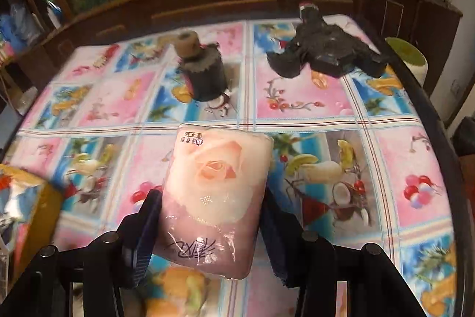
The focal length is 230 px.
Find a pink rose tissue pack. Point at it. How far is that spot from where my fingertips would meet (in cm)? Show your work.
Where the fingertips would meet: at (211, 201), depth ≈ 12.9 cm
Pink rose tissue pack: at (217, 197), depth ≈ 10.8 cm
Forward = object depth - fingertip depth = 10.8 - 12.9 = -2.1 cm
Right of the fingertips ≈ 0.3 cm
Down from the fingertips ≈ -0.8 cm
Straight-line distance = √(forward² + right² + down²) = √((-2.1)² + 0.3² + (-0.8)²) = 2.3 cm
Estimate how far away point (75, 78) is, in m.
0.474
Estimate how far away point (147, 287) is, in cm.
18.7
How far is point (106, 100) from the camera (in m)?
0.387
